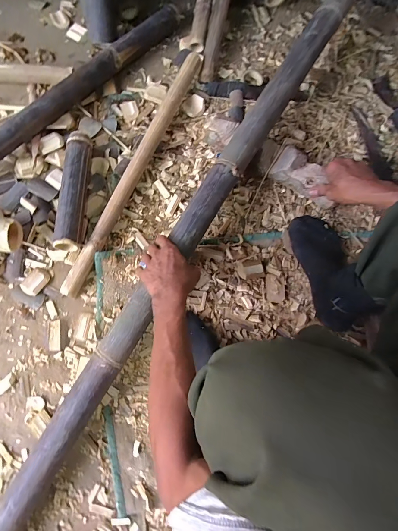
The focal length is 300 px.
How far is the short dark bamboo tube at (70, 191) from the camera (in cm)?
65.4
